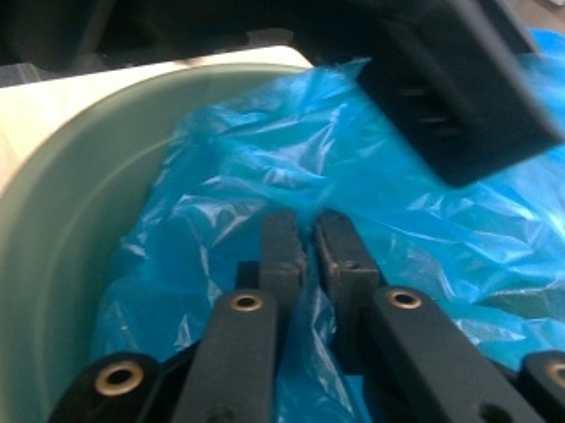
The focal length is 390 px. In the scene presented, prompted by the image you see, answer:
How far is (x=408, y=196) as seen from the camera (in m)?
0.144

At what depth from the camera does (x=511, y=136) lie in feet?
0.250

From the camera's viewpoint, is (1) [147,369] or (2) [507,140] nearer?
(1) [147,369]

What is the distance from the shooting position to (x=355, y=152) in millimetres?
141

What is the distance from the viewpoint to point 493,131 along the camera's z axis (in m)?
0.077

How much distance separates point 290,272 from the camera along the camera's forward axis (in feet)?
0.262

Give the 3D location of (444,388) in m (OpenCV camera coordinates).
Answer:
(0.022, 0.024, 0.052)

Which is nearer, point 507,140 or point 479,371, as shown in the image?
point 479,371

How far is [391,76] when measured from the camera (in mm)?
75

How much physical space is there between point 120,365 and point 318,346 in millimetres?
42

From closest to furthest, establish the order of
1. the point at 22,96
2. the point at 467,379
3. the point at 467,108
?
the point at 467,379 < the point at 467,108 < the point at 22,96

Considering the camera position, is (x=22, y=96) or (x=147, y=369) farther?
(x=22, y=96)

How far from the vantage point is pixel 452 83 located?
7.3 centimetres

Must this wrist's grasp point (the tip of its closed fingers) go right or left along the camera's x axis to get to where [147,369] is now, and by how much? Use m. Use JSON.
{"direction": "left", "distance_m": 0.024}

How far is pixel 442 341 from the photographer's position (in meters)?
0.062

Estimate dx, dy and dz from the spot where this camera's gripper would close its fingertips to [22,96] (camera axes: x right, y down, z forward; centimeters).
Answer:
(-29.0, -13.4, 29.4)

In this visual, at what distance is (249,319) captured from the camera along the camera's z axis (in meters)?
0.065

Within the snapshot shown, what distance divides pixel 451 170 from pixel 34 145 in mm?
411

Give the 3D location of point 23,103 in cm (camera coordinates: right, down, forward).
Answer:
(-28.1, -11.8, 40.2)

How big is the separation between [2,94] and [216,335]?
47.3cm

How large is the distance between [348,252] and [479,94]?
41mm

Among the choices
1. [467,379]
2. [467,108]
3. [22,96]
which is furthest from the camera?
[22,96]

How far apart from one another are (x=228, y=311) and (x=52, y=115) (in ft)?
1.407

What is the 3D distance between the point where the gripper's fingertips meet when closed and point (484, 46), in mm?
65

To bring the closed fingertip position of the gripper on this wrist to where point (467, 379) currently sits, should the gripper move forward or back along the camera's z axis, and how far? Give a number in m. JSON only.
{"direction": "back", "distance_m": 0.059}

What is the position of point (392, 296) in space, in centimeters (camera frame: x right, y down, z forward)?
(2.1, 1.6, 7.3)
